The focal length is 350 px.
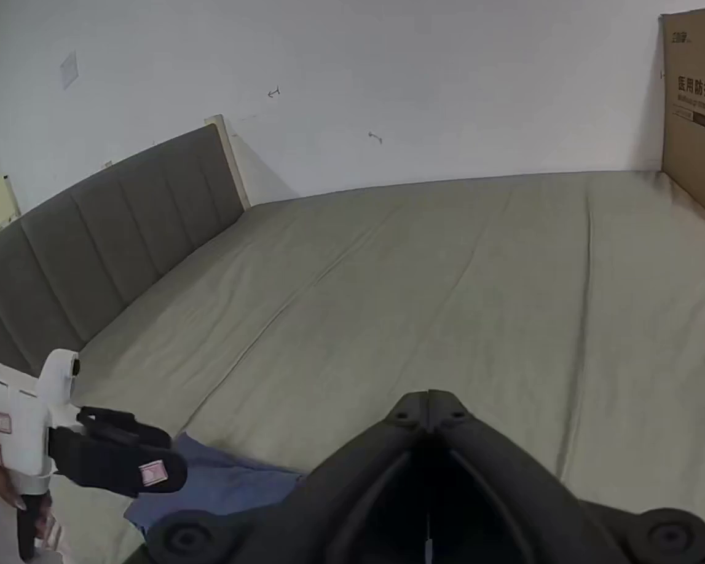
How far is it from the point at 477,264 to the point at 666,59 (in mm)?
877

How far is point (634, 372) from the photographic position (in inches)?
12.17

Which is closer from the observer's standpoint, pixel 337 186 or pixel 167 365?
pixel 167 365

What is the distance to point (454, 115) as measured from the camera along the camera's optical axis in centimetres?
92.7

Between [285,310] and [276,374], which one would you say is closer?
[276,374]

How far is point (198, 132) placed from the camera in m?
1.10

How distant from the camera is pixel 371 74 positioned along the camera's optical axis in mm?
941

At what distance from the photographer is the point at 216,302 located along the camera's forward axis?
736 millimetres

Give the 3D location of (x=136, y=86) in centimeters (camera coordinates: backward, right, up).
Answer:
(-126.2, -104.5, 84.0)

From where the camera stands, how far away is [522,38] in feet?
2.37

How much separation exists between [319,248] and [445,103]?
1.884 feet

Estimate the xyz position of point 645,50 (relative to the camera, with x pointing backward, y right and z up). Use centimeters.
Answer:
(-58.2, 79.5, 65.6)

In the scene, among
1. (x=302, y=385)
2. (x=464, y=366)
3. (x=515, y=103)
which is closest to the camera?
(x=464, y=366)

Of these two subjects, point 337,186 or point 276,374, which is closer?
point 276,374

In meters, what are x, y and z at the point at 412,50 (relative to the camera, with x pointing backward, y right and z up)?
(-0.858, 0.148, 0.674)

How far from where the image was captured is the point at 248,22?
0.96 m

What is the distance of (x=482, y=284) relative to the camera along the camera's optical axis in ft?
1.77

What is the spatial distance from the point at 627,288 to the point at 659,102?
0.75m

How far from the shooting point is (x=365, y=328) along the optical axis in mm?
534

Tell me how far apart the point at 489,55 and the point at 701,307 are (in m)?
0.84

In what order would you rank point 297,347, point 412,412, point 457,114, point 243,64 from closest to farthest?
point 412,412 < point 297,347 < point 457,114 < point 243,64

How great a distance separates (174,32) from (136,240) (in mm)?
873

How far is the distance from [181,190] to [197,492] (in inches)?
37.64
